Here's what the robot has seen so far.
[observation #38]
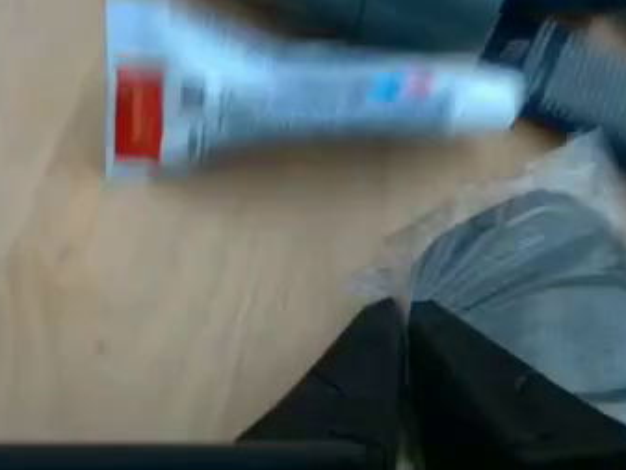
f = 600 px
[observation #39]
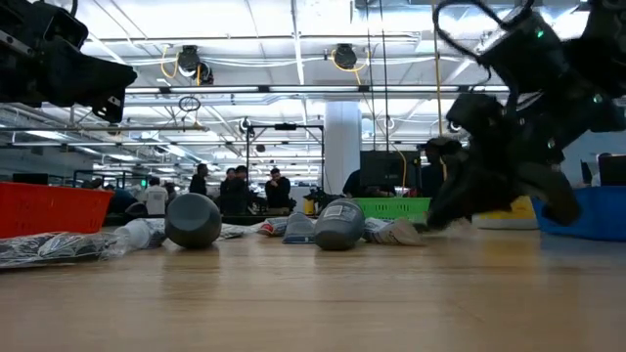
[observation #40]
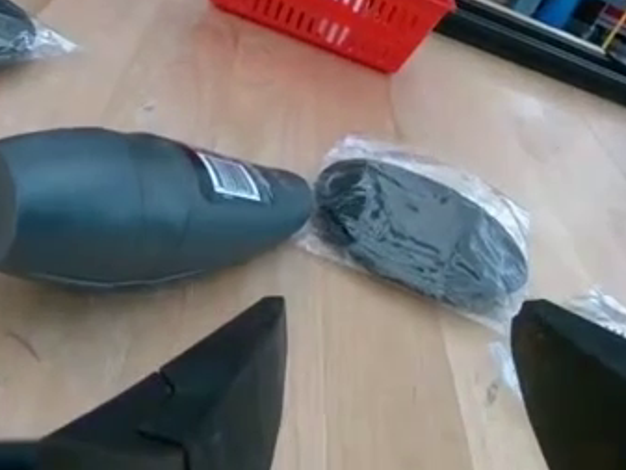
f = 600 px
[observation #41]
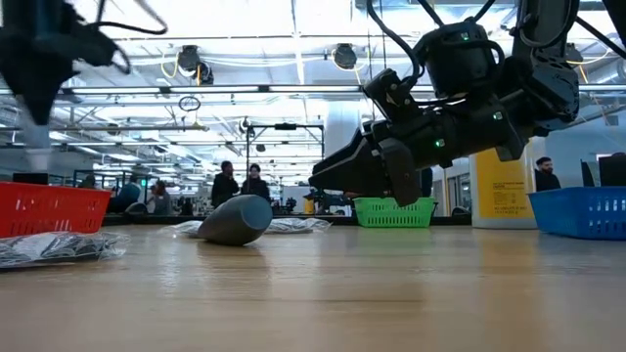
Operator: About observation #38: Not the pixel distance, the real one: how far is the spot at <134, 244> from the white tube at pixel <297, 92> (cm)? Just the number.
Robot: 4.7
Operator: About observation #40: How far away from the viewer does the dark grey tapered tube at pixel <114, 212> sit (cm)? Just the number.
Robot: 16.2
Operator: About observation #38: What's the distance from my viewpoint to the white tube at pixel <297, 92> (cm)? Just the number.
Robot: 12.5
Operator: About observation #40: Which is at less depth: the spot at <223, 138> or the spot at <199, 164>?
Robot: spot at <199, 164>
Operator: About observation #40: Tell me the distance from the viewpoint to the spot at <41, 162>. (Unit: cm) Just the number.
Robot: 15.5
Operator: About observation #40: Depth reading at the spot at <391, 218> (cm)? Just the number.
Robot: 25.5
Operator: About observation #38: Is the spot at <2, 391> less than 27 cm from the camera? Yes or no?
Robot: Yes.
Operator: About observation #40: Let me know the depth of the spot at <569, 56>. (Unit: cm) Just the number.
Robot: 54.7
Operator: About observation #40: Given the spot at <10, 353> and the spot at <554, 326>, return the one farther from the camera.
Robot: spot at <10, 353>
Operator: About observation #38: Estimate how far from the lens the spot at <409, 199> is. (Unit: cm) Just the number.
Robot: 15.9
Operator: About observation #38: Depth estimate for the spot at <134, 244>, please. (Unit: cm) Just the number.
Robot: 12.9
